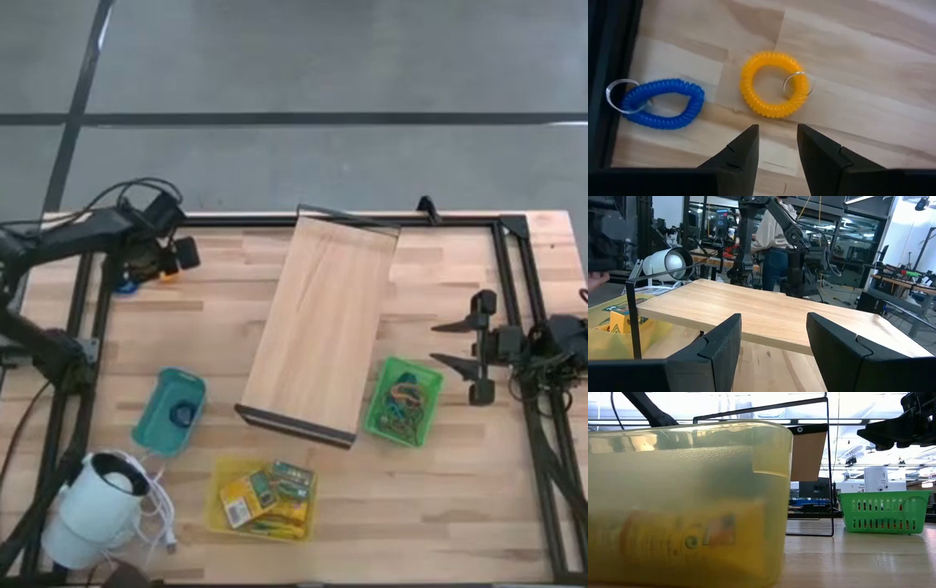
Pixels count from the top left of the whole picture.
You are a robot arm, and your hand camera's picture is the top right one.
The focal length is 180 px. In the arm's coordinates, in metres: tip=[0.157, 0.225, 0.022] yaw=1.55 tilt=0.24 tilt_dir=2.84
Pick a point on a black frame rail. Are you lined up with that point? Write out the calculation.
Black frame rail: at (610, 71)
Going straight down, the gripper lands at: (774, 119)
Error right in the image ≈ -0.111 m
Error up in the image ≈ 0.038 m
Image right, in the arm's axes = (cos(yaw), sin(yaw)) = (cos(1.55), sin(1.55)) = (0.021, 1.000)
Image up, in the arm's axes = (-sin(yaw), cos(yaw)) = (-1.000, 0.021)
Move = error right · image right + error up · image up = -0.111 · (0.021, 1.000) + 0.038 · (-1.000, 0.021) = (-0.040, -0.110) m
New position = tip + move = (0.157, 0.225) + (-0.040, -0.110) = (0.117, 0.115) m
Length of the move = √((-0.040)² + (-0.110)²) = 0.117 m
Lined up (within 0.02 m)? 0.117 ≥ 0.02, so no
